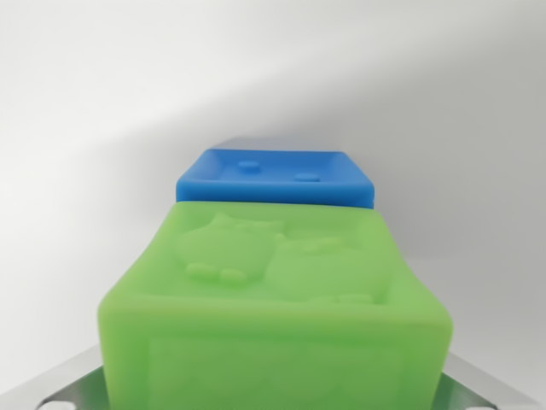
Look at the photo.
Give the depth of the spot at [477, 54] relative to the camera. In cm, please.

About 15.0cm from the camera.

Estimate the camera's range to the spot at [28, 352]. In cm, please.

It's roughly 18.4cm from the lens.

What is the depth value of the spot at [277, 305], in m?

About 0.070m.

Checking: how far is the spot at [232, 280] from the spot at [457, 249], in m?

Best guess: 0.123m.

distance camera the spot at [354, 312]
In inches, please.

That's 2.7in.

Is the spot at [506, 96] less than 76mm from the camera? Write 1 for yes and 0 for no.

0

